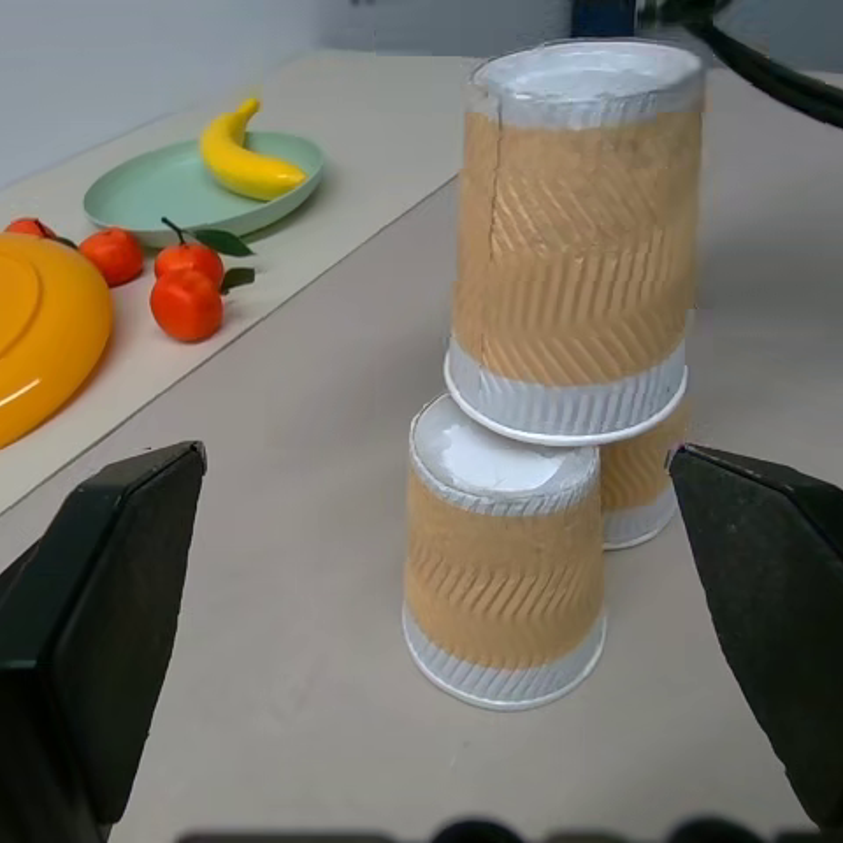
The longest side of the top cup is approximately 3.9 inches.
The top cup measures 2.2 inches across.
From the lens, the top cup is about 5.7 inches away.
